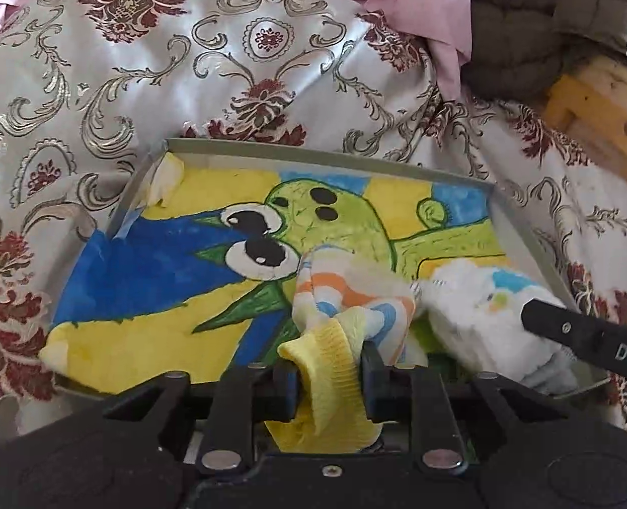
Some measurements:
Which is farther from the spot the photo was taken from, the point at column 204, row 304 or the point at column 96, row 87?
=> point at column 96, row 87
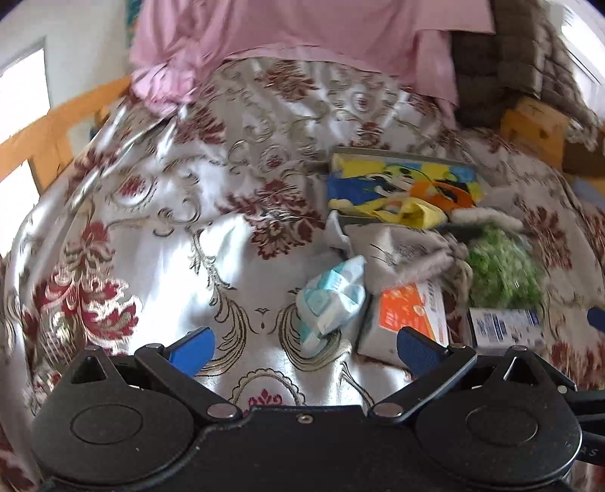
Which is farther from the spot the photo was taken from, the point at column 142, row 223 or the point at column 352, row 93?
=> point at column 352, row 93
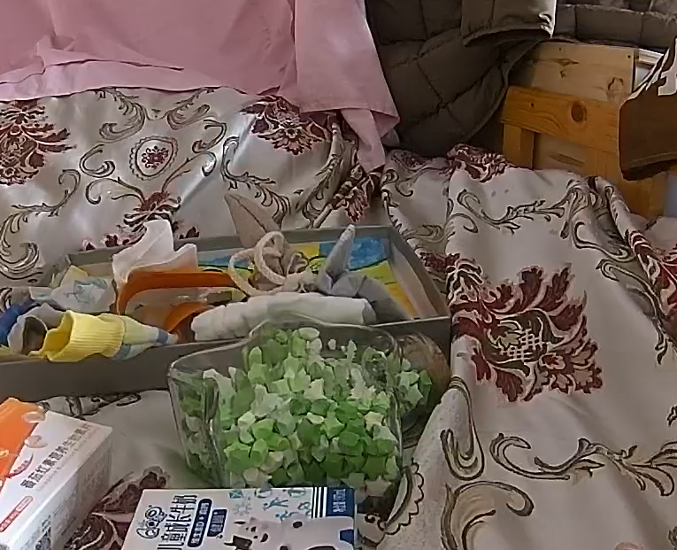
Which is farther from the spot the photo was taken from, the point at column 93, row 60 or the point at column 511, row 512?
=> point at column 93, row 60
